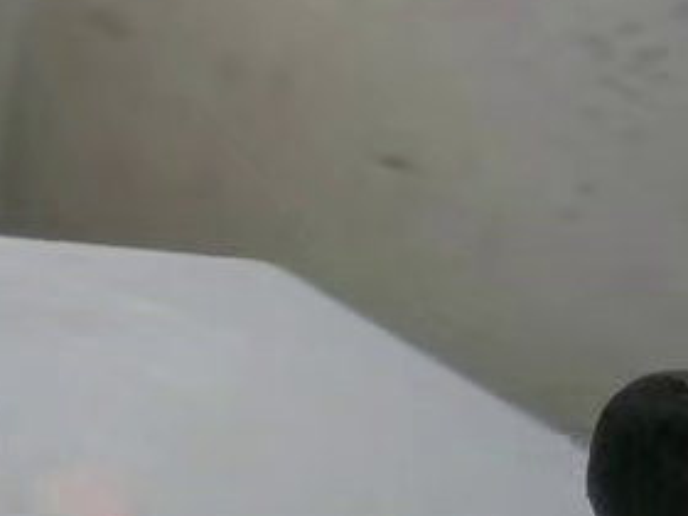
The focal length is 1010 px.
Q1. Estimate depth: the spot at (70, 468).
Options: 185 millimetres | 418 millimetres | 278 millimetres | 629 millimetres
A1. 418 millimetres

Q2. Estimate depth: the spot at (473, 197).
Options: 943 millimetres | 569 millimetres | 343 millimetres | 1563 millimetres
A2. 943 millimetres

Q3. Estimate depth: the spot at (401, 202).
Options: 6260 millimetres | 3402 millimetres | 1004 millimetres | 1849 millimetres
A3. 1004 millimetres

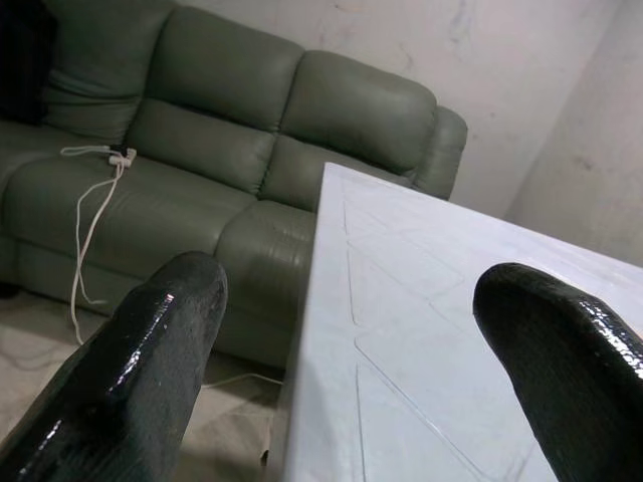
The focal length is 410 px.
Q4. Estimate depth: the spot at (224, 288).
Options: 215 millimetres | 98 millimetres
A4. 98 millimetres

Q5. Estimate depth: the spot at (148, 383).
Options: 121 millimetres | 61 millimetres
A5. 61 millimetres

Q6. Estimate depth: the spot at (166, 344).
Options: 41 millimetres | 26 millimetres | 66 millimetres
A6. 66 millimetres

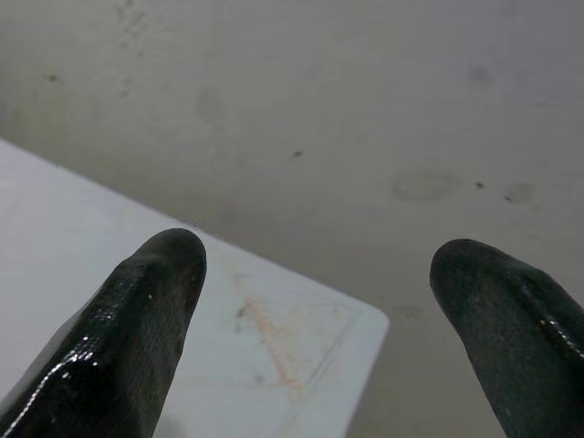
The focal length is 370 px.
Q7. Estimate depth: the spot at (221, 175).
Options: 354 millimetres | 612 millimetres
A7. 612 millimetres

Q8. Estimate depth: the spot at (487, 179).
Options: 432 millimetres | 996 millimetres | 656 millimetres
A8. 432 millimetres

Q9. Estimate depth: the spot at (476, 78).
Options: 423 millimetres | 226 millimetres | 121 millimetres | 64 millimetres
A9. 423 millimetres

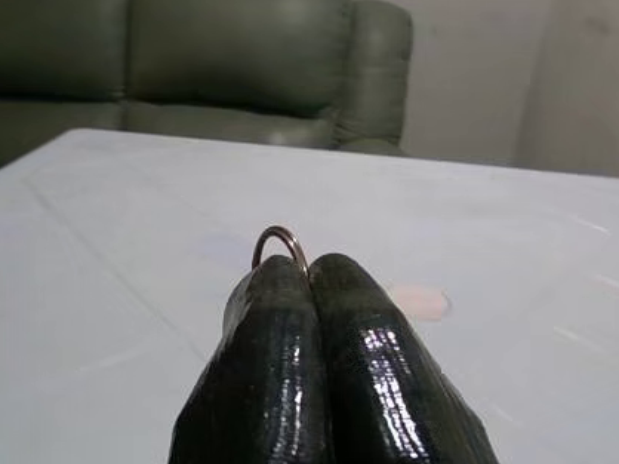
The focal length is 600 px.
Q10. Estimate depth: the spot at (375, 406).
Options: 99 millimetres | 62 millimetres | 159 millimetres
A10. 62 millimetres

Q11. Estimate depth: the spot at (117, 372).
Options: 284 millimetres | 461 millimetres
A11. 284 millimetres

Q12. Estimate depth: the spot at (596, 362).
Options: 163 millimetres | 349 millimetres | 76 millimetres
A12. 349 millimetres

